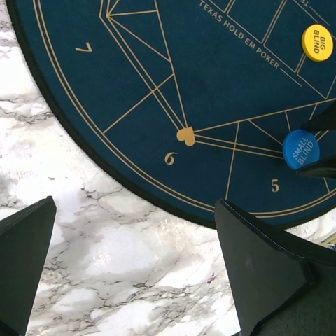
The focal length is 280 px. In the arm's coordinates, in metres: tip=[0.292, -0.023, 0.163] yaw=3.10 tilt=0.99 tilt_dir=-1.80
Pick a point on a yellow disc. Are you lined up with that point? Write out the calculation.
Yellow disc: at (317, 42)
Where the gripper would land if lowered straight down: (100, 201)
Offset right in the picture ≈ 0.292 m
Offset up in the picture ≈ 0.218 m
Picture right, in the arm's axes = (cos(yaw), sin(yaw)) = (cos(3.10), sin(3.10)) = (-0.999, 0.042)
Picture up, in the arm's axes = (-sin(yaw), cos(yaw)) = (-0.042, -0.999)
Move = offset right × picture right + offset up × picture up = 0.292 × (-0.999, 0.042) + 0.218 × (-0.042, -0.999) = (-0.301, -0.206) m
New position = tip + move = (0.292, -0.023) + (-0.301, -0.206) = (-0.009, -0.229) m
Distance to move = √((-0.301)² + (-0.206)²) = 0.365 m
Lined up (within 0.02 m)? 0.365 ≥ 0.02, so no
